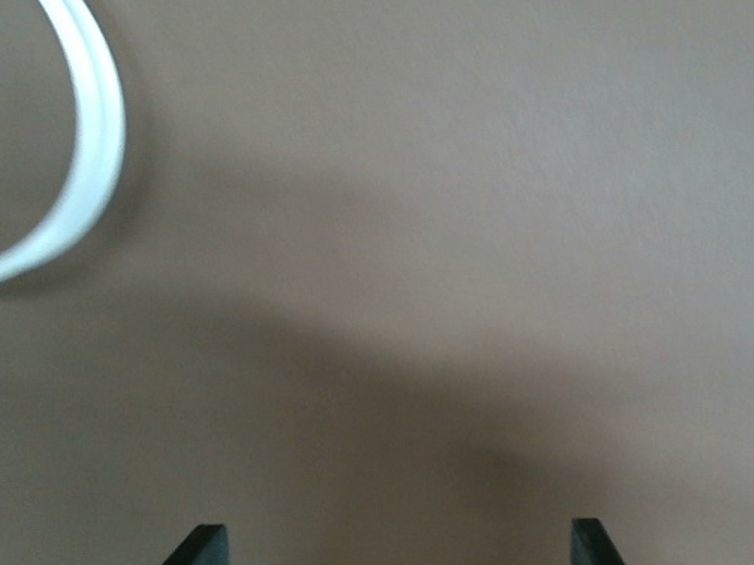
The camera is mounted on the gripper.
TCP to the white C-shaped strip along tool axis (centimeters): 9.1
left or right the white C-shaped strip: left
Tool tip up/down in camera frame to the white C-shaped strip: up
